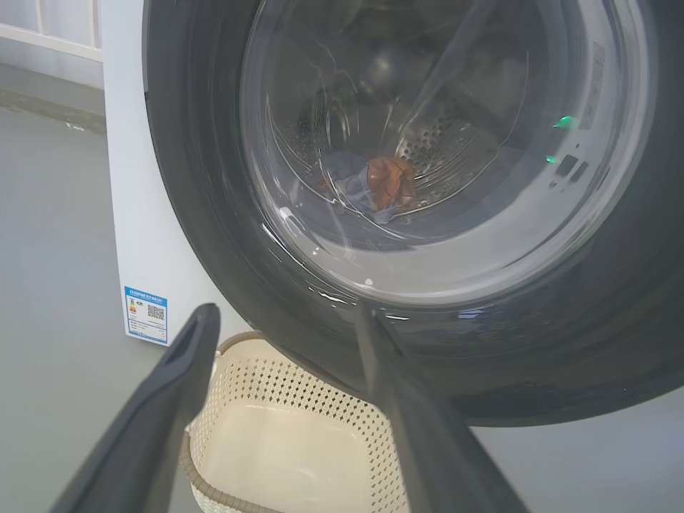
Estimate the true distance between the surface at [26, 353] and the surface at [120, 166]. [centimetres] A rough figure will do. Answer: 36 cm
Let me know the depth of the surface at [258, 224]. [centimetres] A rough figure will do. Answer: 37 cm
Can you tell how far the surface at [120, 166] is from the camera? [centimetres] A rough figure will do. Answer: 36 cm
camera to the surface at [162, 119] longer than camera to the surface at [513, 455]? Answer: nope
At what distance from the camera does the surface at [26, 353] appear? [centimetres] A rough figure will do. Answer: 46 cm
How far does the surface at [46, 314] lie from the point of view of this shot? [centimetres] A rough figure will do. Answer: 52 cm
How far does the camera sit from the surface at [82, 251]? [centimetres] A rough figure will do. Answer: 65 cm
